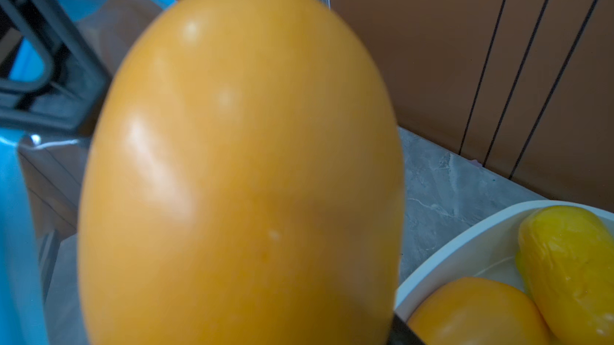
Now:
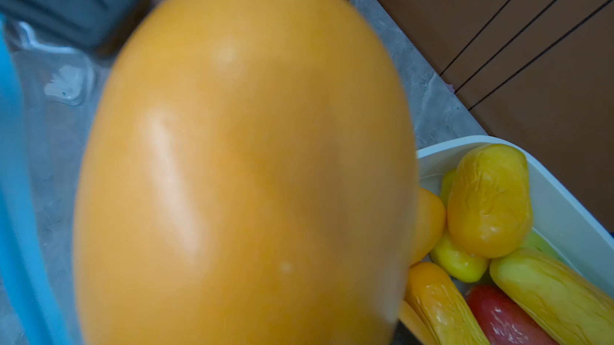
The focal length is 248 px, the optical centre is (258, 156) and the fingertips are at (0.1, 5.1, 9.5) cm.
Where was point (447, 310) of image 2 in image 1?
out of view
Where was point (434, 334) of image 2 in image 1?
out of view
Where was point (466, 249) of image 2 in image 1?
out of view
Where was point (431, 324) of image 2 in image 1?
out of view
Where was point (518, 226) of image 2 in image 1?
out of view
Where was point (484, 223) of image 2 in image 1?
[590, 310]
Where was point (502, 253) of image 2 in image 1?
out of view
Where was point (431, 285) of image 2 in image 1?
out of view
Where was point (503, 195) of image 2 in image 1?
[590, 266]
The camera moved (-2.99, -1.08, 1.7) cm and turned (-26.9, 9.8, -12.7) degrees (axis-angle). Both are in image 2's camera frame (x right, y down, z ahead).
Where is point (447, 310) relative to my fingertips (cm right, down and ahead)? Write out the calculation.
Same point in image 1: out of view, so can't triangulate
Depth by eye ≈ 23.7 cm
Right of the camera ≈ 18.1 cm
Down from the camera ≈ 13.9 cm
Offset = (right, down, depth) − fingertips = (18.1, 13.9, 23.7) − (0.1, 5.1, 9.5) = (18.0, 8.8, 14.2) cm
Between the fingers? no
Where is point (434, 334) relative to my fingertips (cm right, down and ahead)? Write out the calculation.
Same point in image 1: out of view, so can't triangulate
Depth by eye ≈ 23.4 cm
Right of the camera ≈ 16.7 cm
Down from the camera ≈ 15.8 cm
Offset = (right, down, depth) − fingertips = (16.7, 15.8, 23.4) − (0.1, 5.1, 9.5) = (16.6, 10.7, 13.9) cm
Between the fingers? no
